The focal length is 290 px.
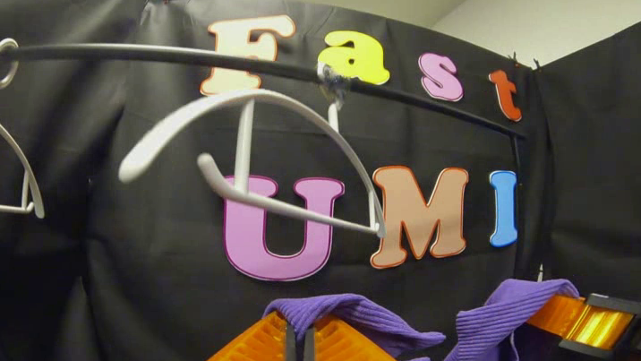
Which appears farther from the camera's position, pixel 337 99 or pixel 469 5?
pixel 469 5

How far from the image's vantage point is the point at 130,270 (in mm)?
499

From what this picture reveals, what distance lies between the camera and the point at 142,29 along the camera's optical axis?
63.8 centimetres

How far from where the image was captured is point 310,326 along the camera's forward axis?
0.119 m

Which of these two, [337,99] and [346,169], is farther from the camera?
[346,169]

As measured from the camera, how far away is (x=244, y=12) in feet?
2.453

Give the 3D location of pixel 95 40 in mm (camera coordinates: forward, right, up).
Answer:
(439, -525, 376)

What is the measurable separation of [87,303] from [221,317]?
0.338 metres

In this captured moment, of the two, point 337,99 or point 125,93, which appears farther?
point 125,93

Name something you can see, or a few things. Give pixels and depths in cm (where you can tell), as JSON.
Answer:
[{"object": "black cloth wall", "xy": [158, 239], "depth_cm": 53.7}, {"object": "purple garment", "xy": [489, 339]}, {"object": "black rail", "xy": [132, 54], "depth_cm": 18.9}]

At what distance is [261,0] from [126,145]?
69.9 centimetres

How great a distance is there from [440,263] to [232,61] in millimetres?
726

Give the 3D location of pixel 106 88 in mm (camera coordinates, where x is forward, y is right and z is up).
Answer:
(504, -503, 248)

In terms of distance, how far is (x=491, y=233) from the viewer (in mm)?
738

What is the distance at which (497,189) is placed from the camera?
2.482 feet

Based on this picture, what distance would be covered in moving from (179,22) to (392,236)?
0.938 meters

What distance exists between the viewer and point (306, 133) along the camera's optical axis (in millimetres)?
669

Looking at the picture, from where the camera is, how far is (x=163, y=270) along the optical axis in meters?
0.527
